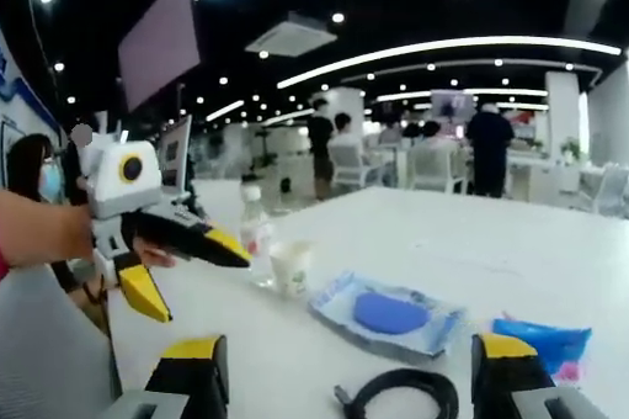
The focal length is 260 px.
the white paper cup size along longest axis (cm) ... 8.9
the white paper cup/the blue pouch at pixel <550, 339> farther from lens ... white paper cup
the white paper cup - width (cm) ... 5.5
